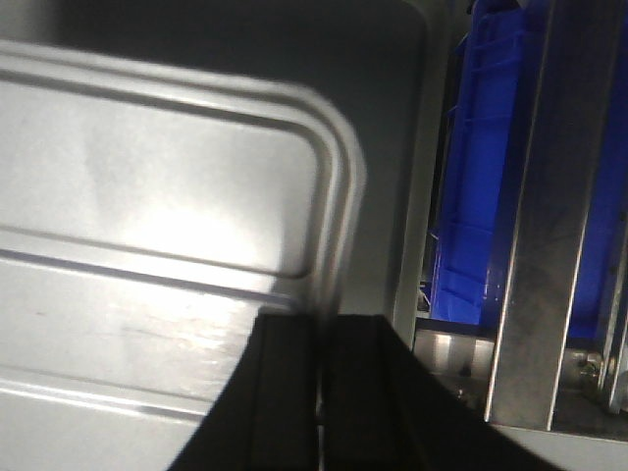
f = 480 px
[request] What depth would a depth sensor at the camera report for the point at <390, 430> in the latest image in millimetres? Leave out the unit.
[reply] 76
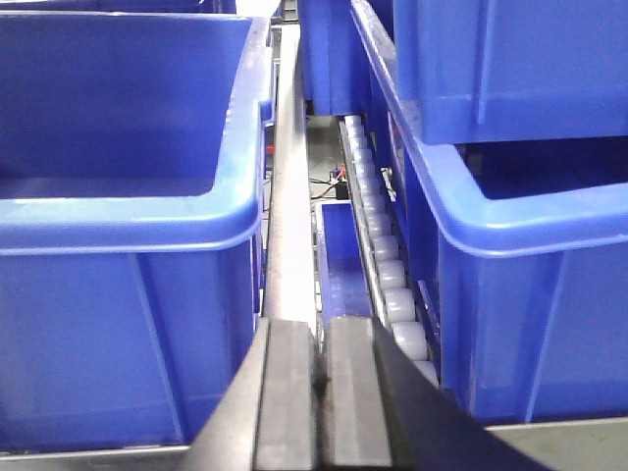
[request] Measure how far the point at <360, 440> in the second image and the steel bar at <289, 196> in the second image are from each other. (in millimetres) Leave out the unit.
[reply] 415
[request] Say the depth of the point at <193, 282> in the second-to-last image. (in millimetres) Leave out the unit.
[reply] 129
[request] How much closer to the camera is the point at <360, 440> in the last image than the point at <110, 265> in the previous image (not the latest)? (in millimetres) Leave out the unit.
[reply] 53
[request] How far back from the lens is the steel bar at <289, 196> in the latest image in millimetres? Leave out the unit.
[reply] 486
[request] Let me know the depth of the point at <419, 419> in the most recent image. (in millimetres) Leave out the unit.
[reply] 76
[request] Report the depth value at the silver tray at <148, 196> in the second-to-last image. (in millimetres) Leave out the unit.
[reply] 123
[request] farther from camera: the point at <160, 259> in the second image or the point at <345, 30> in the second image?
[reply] point at <345, 30> in the second image
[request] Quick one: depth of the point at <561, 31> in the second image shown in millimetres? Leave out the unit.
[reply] 227
